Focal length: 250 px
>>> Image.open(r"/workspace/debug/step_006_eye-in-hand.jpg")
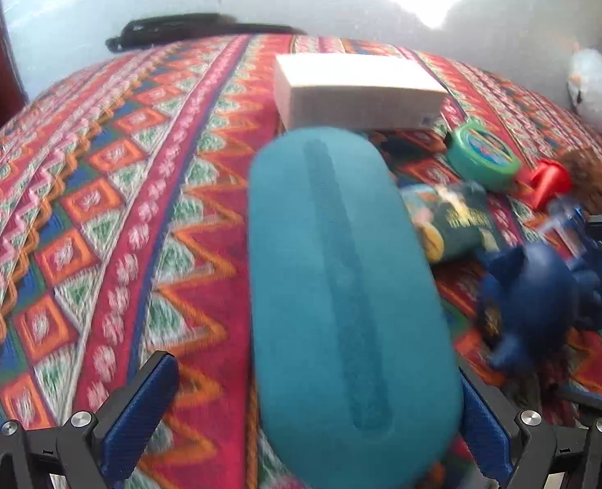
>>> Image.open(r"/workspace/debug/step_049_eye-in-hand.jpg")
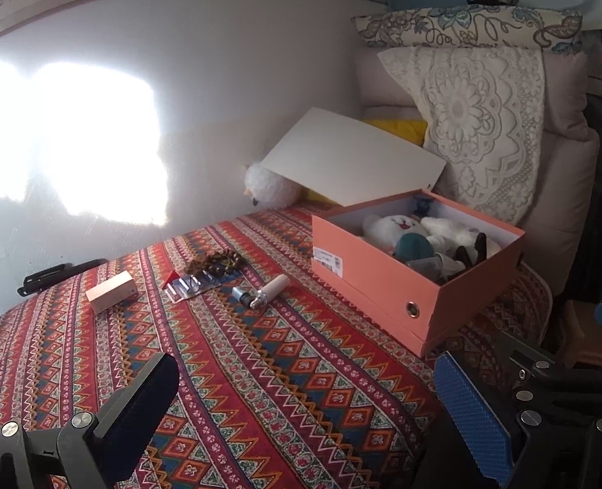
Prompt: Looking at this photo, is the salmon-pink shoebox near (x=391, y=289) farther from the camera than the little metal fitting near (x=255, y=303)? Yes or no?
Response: no

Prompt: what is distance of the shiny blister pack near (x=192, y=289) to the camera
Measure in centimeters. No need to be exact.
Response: 56 cm

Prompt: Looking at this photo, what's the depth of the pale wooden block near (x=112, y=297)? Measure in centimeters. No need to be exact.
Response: 50 cm

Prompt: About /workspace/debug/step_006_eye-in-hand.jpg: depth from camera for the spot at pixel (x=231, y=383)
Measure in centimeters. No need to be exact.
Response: 8 cm

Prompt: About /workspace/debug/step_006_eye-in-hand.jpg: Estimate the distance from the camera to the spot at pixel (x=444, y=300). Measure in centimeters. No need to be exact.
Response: 10 cm

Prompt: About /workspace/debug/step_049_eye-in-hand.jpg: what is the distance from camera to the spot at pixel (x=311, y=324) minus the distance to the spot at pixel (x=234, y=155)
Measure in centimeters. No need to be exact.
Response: -47 cm

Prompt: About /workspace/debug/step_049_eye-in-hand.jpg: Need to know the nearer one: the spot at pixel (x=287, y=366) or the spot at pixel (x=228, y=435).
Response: the spot at pixel (x=228, y=435)

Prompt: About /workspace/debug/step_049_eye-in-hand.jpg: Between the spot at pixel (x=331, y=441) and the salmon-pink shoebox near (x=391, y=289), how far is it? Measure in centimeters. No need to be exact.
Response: 24 cm

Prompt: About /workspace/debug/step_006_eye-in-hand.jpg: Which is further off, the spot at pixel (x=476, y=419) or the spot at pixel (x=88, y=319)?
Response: the spot at pixel (x=88, y=319)

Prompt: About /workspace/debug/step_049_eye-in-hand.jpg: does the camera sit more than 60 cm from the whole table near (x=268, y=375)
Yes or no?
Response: no

